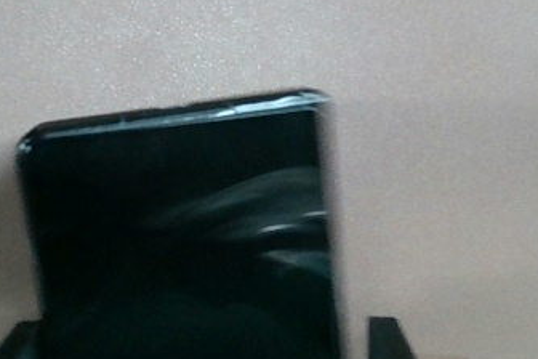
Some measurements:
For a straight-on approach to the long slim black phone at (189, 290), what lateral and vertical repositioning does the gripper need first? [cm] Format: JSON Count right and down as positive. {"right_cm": -0.3, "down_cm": -2.1}
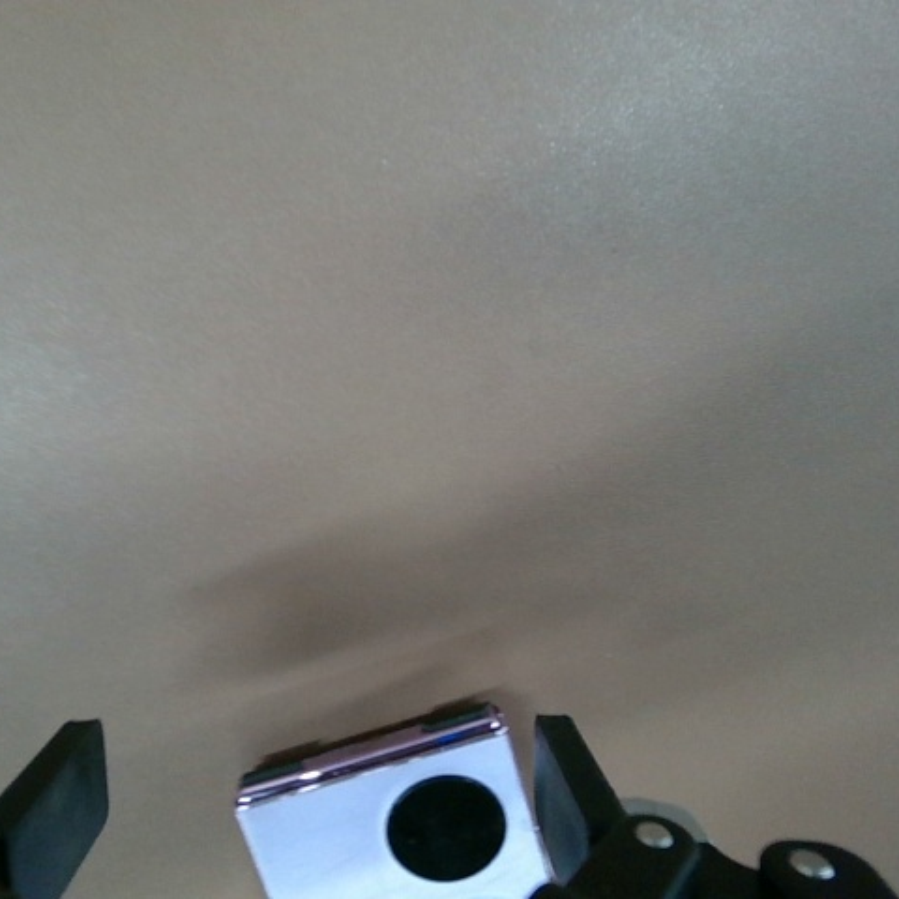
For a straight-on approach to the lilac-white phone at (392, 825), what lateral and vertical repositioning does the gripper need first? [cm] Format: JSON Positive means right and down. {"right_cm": 1.6, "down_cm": 3.7}
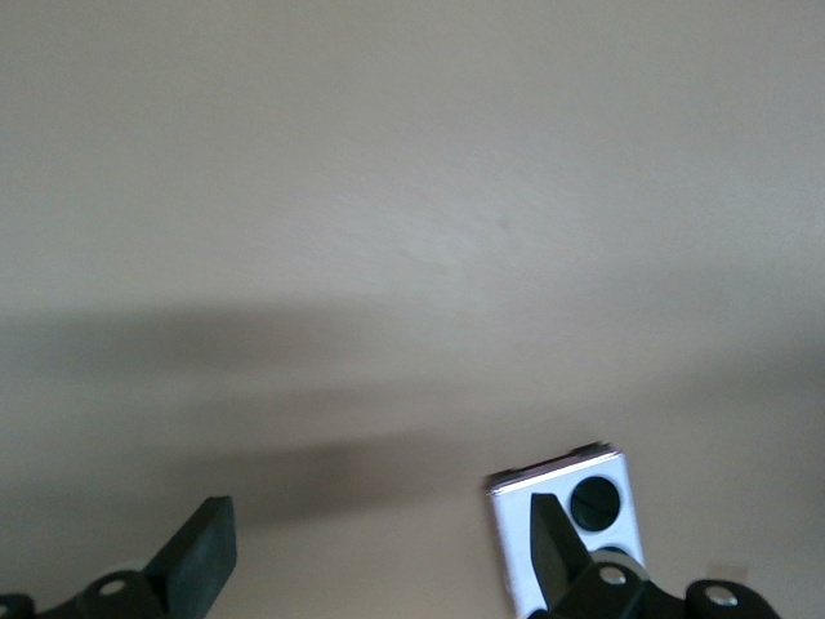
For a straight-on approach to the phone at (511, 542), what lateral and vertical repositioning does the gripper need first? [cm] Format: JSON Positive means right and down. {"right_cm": 6.0, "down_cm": 6.6}
